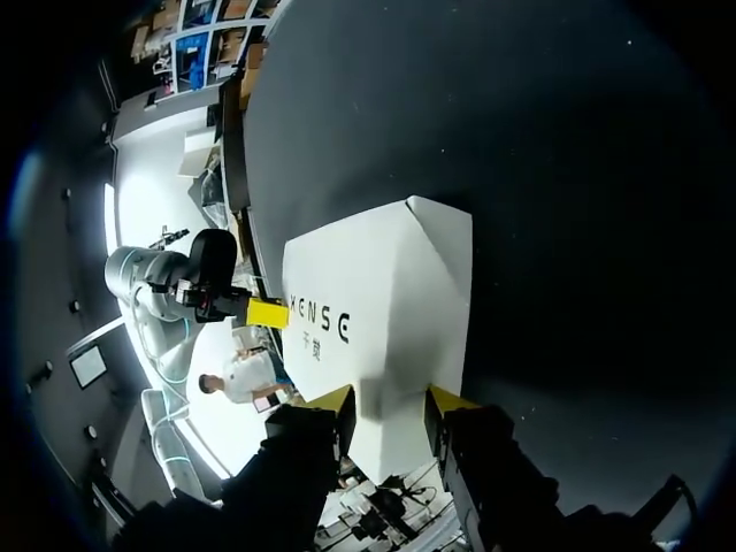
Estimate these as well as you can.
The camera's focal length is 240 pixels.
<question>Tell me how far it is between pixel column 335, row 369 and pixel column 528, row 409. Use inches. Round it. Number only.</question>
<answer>5</answer>
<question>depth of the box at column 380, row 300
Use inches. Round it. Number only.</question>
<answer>4</answer>
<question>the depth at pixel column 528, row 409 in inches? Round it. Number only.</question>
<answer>4</answer>
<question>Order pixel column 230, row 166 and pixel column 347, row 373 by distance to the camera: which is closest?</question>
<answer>pixel column 347, row 373</answer>
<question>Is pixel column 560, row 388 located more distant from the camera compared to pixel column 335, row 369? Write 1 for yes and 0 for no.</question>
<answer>0</answer>
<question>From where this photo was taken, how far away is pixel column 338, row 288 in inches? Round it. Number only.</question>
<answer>5</answer>
